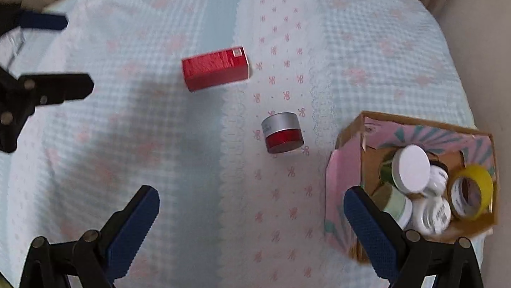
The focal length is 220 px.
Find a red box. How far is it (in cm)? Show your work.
Location: (224, 66)
Edge pixels: (184, 76), (247, 61)
Apparent span = √((247 - 184)² + (76 - 61)²) = 65 px
Physical span ≈ 10.0 cm
Depth = focal length × physical span / apparent span = 220 × 10.0 / 65 = 33.8 cm
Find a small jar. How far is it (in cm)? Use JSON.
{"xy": [430, 213], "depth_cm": 18.2}
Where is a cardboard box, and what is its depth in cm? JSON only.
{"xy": [375, 134], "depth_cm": 26.0}
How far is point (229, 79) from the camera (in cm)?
34.6
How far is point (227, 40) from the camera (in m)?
0.385
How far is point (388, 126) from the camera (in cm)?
23.9
